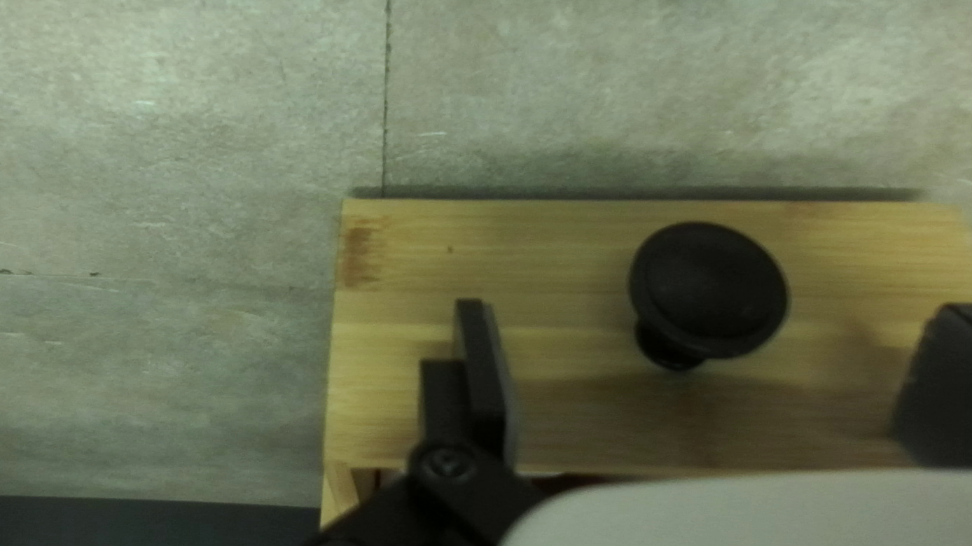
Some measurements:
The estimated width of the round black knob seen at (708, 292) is 0.03 m.
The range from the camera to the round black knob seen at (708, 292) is 0.16 m.
